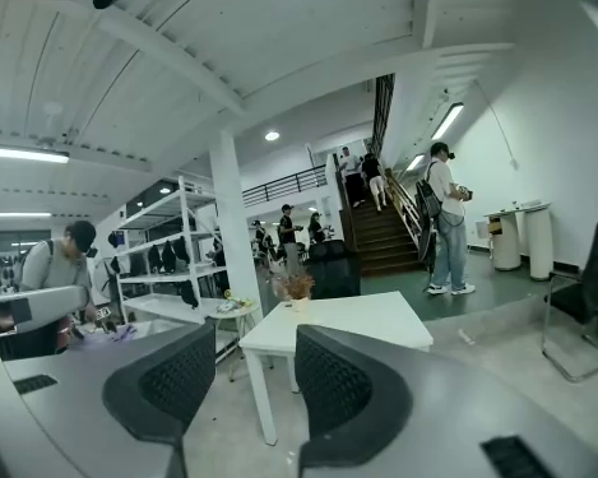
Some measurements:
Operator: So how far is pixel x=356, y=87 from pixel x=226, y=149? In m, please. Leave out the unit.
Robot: 5.78
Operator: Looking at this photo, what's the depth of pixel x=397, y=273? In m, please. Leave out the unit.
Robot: 3.20
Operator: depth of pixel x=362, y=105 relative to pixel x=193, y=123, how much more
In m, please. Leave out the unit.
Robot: 3.93
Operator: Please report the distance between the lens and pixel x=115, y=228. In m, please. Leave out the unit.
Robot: 2.00
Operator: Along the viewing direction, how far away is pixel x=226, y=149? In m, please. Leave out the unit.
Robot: 1.91
